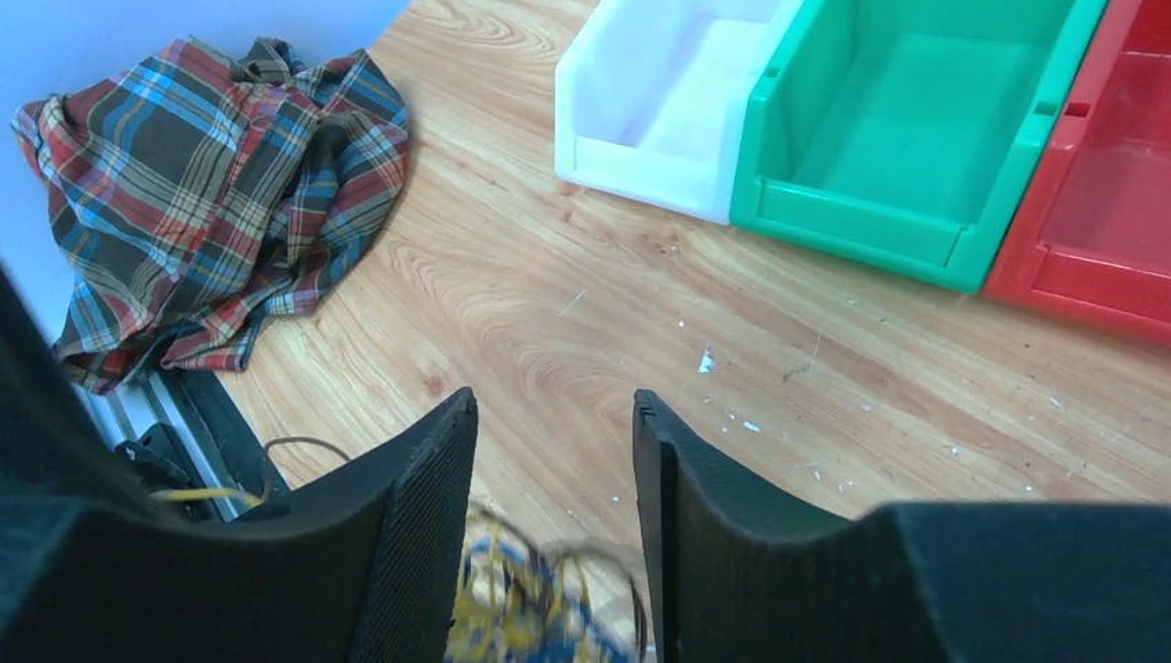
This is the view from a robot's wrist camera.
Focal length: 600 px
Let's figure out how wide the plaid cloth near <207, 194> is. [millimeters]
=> 271 mm
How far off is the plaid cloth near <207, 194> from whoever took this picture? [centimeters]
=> 41.8 cm
